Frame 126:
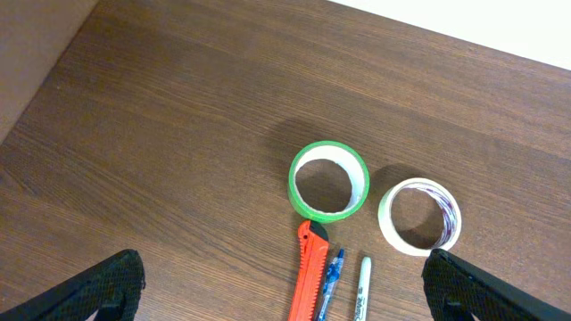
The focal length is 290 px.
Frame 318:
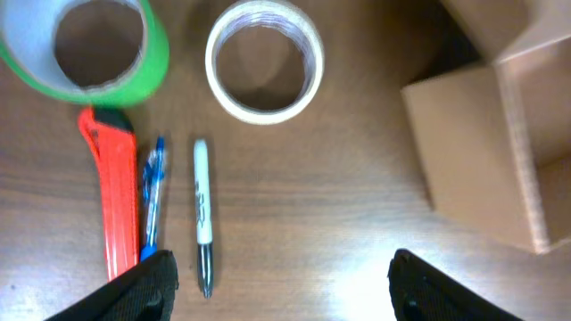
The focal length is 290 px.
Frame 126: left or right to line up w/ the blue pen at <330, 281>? right
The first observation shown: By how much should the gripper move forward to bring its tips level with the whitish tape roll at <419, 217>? 8.8 inches
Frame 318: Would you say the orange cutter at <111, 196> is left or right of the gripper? left
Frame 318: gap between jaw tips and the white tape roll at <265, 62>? 7.5 inches
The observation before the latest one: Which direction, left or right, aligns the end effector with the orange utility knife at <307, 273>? right
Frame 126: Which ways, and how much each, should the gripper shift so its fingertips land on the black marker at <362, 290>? right: 3.4 inches, then down: 7.9 inches, then forward: 6.2 inches
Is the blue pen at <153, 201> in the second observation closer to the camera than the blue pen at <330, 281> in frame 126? yes
